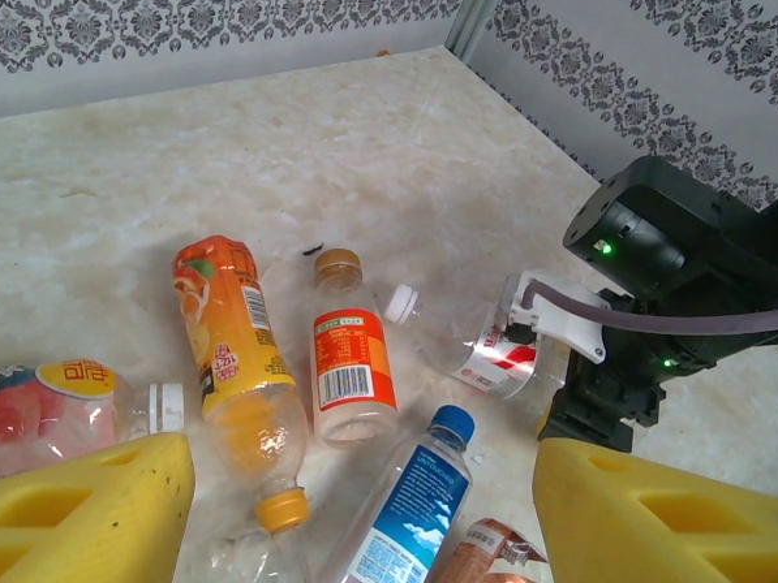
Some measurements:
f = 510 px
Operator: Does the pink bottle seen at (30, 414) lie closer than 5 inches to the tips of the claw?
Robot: No
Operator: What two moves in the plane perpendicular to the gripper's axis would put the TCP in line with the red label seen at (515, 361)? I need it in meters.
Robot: Right 0.114 meters, down 0.155 meters
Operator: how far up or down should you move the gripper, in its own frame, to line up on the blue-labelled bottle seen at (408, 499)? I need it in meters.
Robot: Down 0.184 meters
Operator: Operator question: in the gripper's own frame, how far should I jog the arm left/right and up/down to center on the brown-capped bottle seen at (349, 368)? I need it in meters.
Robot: Left 0.009 meters, down 0.137 meters
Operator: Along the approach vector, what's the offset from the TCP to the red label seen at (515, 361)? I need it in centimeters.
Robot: 24.9 centimeters
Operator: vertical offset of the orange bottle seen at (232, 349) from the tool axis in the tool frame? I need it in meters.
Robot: Down 0.116 meters
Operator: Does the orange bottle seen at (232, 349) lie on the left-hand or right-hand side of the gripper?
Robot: Left
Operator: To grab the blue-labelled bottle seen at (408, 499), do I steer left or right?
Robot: Right
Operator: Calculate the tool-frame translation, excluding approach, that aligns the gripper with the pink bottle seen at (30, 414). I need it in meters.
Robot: Left 0.177 meters, down 0.113 meters
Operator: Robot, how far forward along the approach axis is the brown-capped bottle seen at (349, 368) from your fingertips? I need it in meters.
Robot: 0.214 meters
